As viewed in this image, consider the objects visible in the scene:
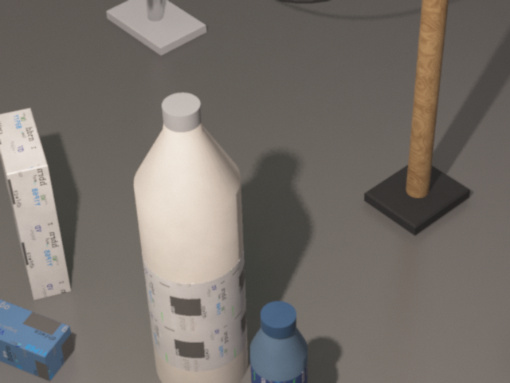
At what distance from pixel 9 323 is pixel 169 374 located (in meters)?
0.163

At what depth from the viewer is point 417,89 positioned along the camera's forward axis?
3.870ft

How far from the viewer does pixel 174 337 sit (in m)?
1.043

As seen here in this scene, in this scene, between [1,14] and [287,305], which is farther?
[1,14]

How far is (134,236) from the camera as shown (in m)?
1.257

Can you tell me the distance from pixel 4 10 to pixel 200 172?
74.8 cm

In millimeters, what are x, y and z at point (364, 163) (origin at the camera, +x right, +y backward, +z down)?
(124, -1335, -31)

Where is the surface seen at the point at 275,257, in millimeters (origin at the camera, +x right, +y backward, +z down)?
(21, -1229, 68)

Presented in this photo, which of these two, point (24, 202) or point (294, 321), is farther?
point (24, 202)

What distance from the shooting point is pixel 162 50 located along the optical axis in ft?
4.899

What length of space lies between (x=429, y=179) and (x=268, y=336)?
13.97 inches

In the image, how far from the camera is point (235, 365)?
1.086 meters

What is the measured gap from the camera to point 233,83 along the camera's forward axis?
1452mm

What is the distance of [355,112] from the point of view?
1.405 metres

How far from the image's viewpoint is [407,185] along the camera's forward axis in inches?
49.95

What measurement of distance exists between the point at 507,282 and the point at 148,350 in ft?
1.204

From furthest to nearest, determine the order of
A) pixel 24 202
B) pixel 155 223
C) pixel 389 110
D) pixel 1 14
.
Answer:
pixel 1 14
pixel 389 110
pixel 24 202
pixel 155 223

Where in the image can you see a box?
[33,204]
